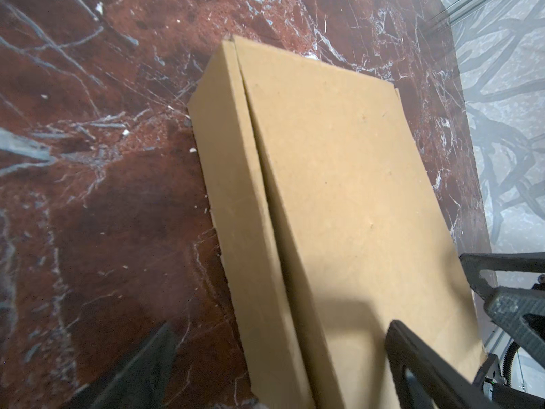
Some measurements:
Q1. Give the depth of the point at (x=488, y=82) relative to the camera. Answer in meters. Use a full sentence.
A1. The point at (x=488, y=82) is at a depth of 0.56 meters.

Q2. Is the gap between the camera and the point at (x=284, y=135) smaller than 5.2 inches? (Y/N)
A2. Y.

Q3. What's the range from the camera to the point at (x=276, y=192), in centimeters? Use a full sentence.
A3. Looking through the camera, the point at (x=276, y=192) is about 9 centimeters away.

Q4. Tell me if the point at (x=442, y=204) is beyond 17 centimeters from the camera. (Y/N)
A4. Y.

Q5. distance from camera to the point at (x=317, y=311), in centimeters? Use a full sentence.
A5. In this image, the depth of the point at (x=317, y=311) is roughly 8 centimeters.

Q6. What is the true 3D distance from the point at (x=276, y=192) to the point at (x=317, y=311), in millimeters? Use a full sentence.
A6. The estimated distance from the point at (x=317, y=311) to the point at (x=276, y=192) is 44 millimeters.

